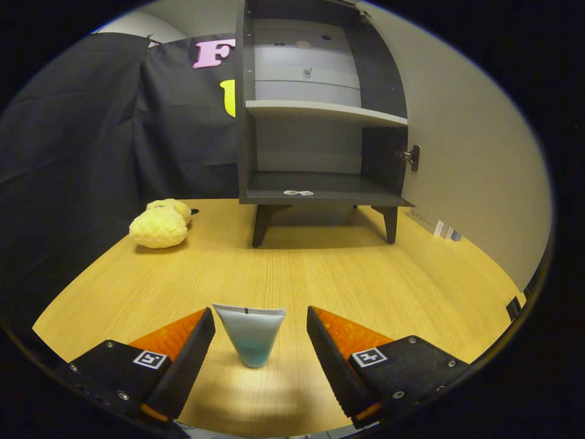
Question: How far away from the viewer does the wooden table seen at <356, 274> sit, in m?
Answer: 0.332

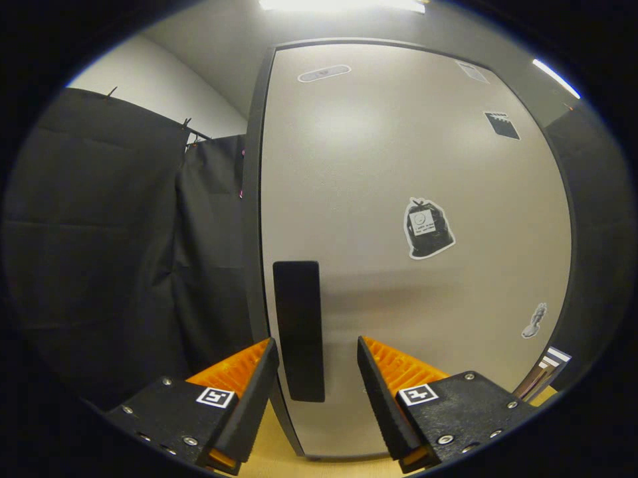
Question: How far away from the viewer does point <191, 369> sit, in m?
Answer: 0.682

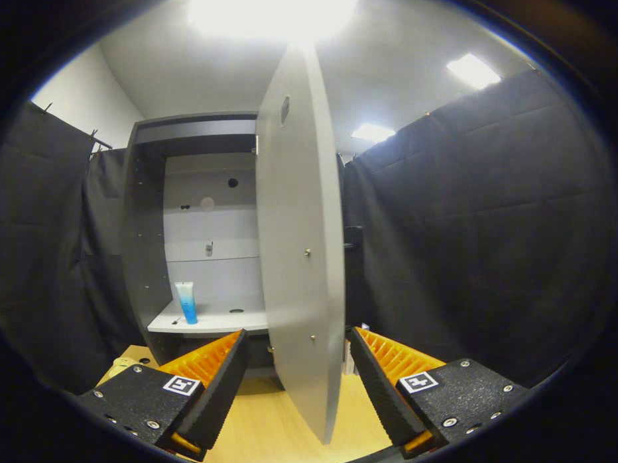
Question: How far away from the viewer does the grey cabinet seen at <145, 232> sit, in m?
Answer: 0.481

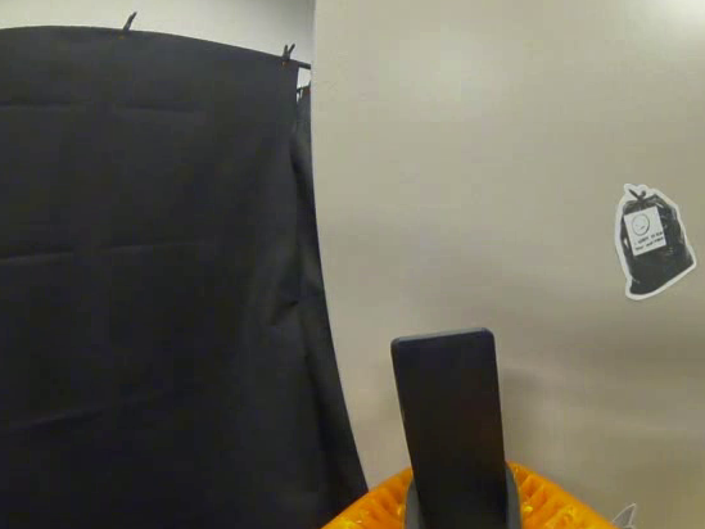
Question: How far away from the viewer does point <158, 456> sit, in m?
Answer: 0.780

